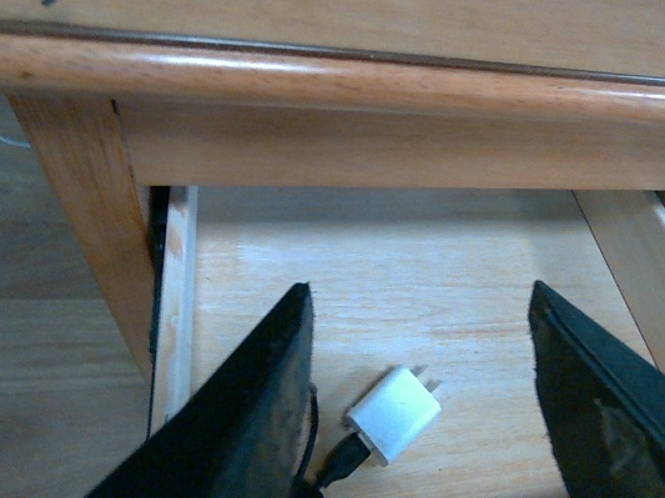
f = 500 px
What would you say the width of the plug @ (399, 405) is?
2.0 inches
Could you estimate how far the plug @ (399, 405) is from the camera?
11.7 inches
